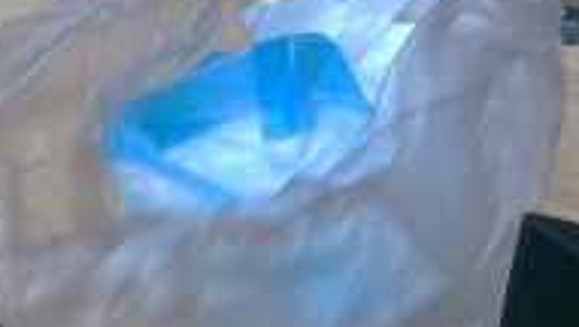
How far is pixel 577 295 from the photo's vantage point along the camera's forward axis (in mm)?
90

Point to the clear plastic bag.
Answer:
(256, 234)

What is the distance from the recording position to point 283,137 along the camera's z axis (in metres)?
0.19

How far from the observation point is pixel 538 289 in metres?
0.10

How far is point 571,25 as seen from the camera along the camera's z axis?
355mm
